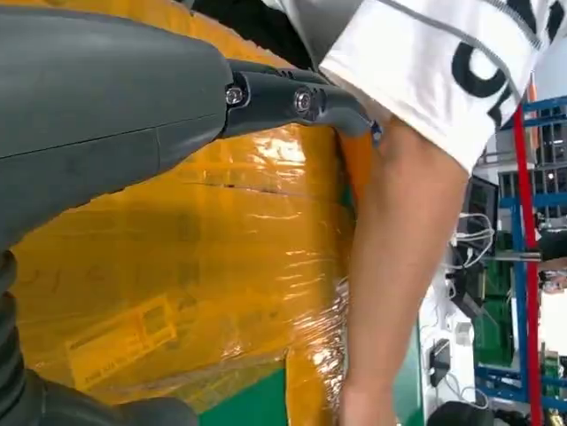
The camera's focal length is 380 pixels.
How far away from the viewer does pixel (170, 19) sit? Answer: 29.8 cm
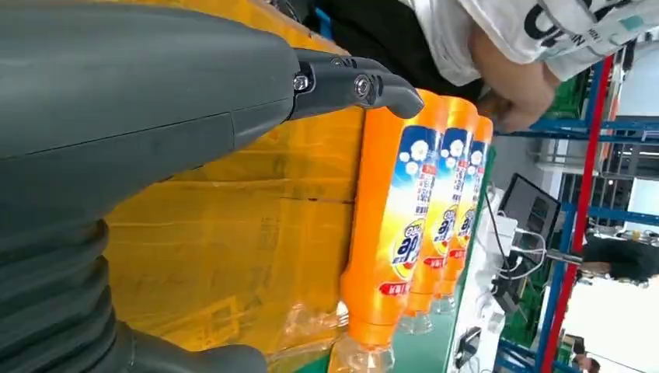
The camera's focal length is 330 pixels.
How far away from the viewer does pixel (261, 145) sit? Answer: 26.6 cm
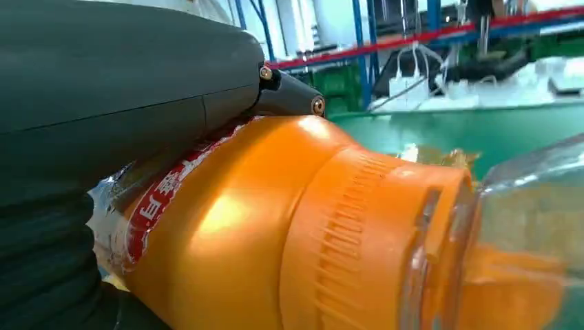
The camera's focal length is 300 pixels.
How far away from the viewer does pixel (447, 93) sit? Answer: 66.3 cm
